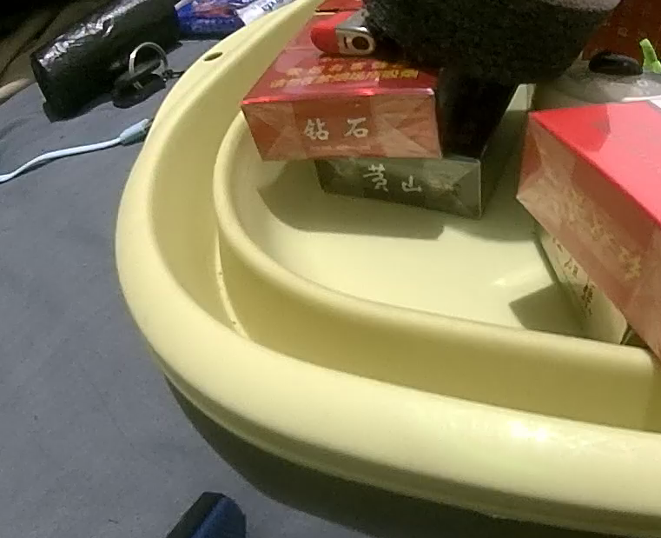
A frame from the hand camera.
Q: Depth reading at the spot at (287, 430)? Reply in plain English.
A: Maybe 7.6 centimetres.
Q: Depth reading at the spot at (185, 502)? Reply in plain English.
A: Maybe 10.4 centimetres.
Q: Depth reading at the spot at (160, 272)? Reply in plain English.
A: Maybe 10.0 centimetres.
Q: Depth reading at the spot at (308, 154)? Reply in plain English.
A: Maybe 13.3 centimetres.
